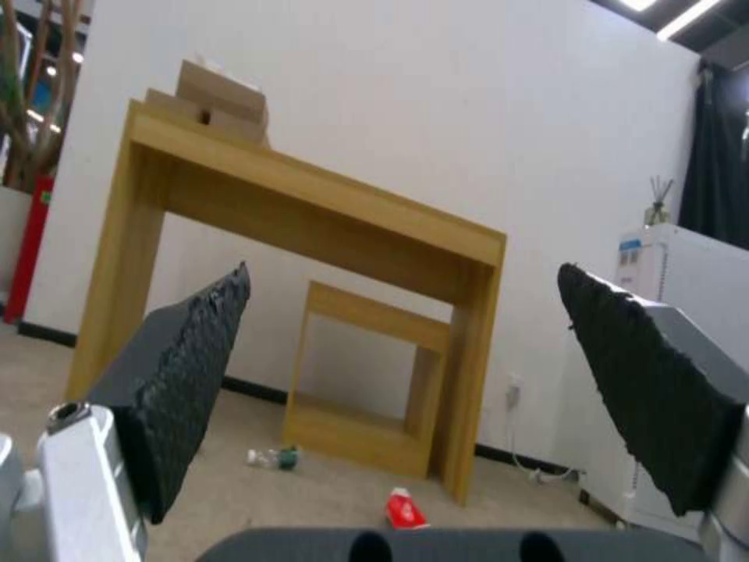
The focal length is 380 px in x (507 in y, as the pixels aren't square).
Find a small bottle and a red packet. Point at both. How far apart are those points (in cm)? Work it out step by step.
Small bottle: at (272, 457), depth ~ 116.7 cm
Red packet: at (406, 509), depth ~ 105.9 cm
Gap across the image ~ 41.4 cm
Depth gap = 116.7 - 105.9 = 10.8 cm
Distance = sqrt(gap across the image**2 + depth gap**2) = sqrt(41.4**2 + 10.8**2) = 42.8 cm
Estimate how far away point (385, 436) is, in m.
1.483
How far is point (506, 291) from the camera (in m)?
2.024
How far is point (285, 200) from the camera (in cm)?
150.9
